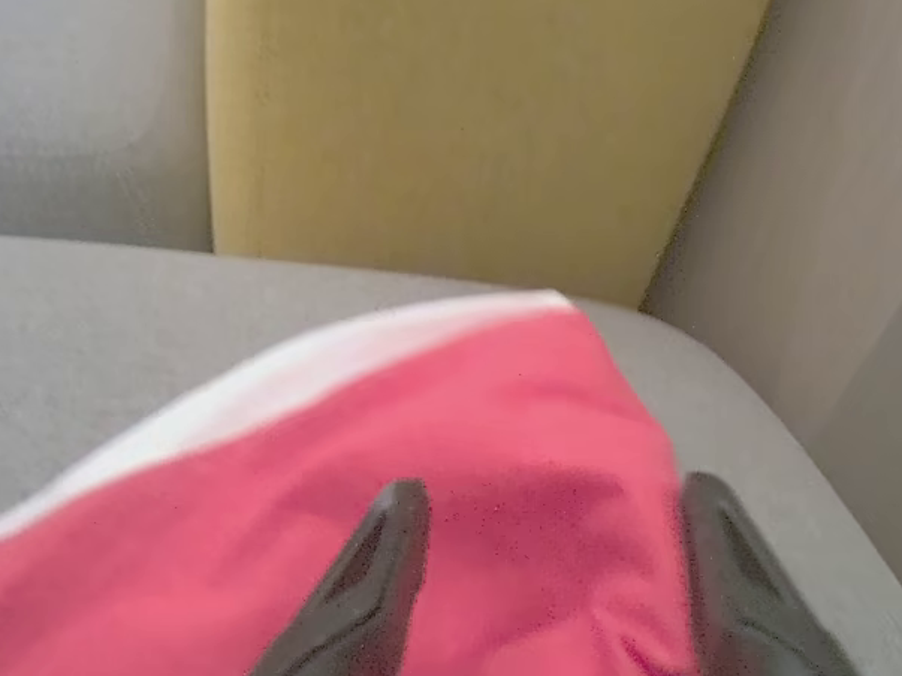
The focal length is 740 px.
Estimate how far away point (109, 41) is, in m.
0.55
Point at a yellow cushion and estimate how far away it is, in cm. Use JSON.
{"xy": [482, 53], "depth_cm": 39.0}
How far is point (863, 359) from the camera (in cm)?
40.7
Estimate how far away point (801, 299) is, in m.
0.45
